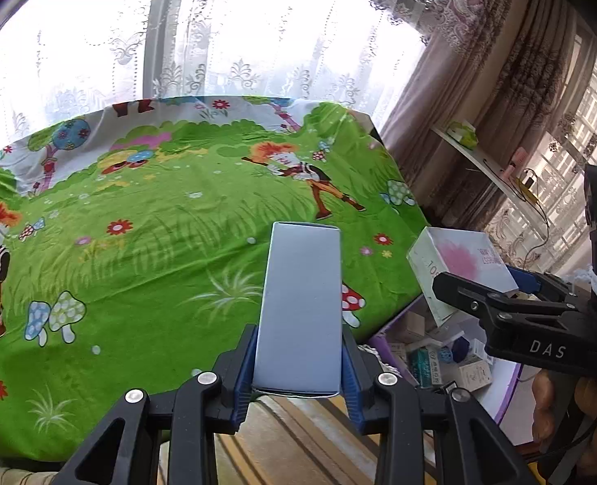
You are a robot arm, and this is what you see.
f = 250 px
Q1. How far off is the point at 358,368 from the bench at pixel 157,226? In cm, please. No need to be exact. Answer in JSON.
A1. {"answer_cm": 31}

Q2. Depth of the point at 282,65 from the viewer? In cm, please. No need to be exact. Answer in JSON.
A2. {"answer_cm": 62}

Q3. between the bench at pixel 157,226 and the tall plain grey box at pixel 300,309 which is further from camera
Answer in JSON.
A3. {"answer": "bench"}

Q4. Estimate, in the real 3D scene, the distance from the tall plain grey box at pixel 300,309 to the point at 415,405. In cm, please. No need to be exact. Answer in JSON.
A4. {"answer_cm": 6}

